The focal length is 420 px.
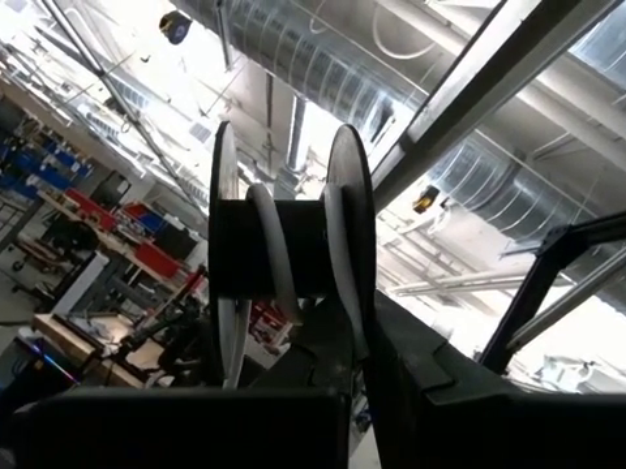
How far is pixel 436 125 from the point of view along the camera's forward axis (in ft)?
5.35

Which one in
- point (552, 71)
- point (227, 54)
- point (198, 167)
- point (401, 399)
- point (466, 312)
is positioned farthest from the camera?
point (198, 167)

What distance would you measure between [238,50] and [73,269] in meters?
3.16

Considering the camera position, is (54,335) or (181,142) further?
(181,142)

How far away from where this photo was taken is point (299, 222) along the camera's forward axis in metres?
0.11

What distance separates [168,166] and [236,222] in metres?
5.35

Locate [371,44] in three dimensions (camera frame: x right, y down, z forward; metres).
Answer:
(0.328, -1.070, 2.380)

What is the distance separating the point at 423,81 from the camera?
7.754ft

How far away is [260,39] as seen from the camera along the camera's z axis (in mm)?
2576

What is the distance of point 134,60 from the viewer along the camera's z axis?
4.61m

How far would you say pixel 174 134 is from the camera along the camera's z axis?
16.644 feet

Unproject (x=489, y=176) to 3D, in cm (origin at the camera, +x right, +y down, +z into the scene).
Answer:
(101.4, -33.2, 240.9)

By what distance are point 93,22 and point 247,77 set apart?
6.316 ft

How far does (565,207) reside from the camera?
2400 mm

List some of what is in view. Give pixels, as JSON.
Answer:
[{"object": "black disc", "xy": [360, 215]}]

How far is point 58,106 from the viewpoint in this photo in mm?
4867

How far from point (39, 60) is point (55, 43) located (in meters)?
0.26
